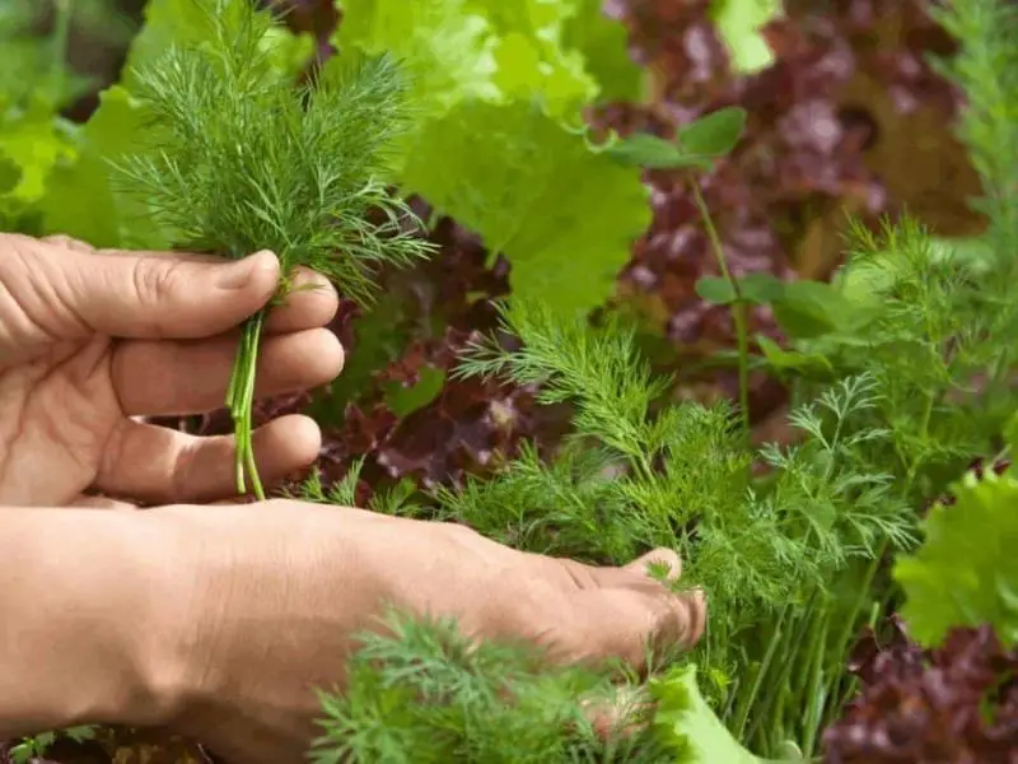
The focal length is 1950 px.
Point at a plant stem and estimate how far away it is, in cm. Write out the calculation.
Pixel: (737, 303)
Edge pixels: (691, 176), (747, 443)
Size in pixels = sqrt((747 - 691)^2 + (443 - 176)^2) = 273 px
Actual size ≈ 8.5 cm
Depth = focal length * actual size / size in pixels = 1950 * 8.5 / 273 = 60.7 cm
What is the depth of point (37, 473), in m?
0.564
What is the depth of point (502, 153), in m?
0.630
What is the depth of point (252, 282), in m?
0.517
